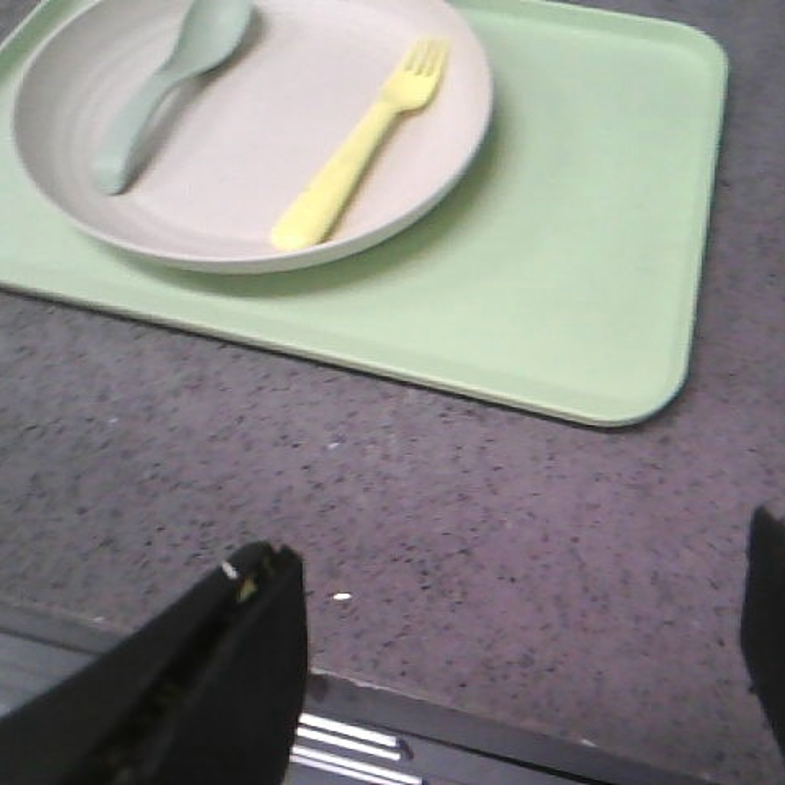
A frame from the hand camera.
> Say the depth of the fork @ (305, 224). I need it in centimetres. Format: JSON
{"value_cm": 36.6}
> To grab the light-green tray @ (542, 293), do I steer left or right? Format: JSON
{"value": "right"}
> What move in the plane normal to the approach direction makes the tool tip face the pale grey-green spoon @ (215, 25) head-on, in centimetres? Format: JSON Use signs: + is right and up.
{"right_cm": -16.3, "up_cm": 9.3}
